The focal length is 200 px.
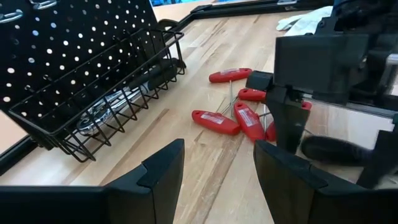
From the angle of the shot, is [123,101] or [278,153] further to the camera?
[123,101]

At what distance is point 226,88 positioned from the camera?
0.35 meters

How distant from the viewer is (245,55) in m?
0.42

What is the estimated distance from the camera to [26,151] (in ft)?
1.11

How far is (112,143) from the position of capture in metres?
0.31

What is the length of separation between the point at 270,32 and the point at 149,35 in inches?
11.23

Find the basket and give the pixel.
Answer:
(112, 102)

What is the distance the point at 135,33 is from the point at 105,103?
0.16 m

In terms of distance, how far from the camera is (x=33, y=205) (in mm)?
35

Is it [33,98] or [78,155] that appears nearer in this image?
[33,98]

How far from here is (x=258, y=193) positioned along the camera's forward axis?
20.3cm

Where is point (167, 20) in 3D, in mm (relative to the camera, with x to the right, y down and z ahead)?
(-107, -296, 634)

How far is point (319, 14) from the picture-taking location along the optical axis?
45.1 centimetres

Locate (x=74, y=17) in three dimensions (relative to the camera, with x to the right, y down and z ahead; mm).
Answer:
(-188, -142, 296)

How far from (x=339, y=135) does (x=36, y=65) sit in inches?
15.43

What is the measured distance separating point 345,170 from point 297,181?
18.0cm

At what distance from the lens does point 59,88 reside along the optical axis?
29.2 centimetres
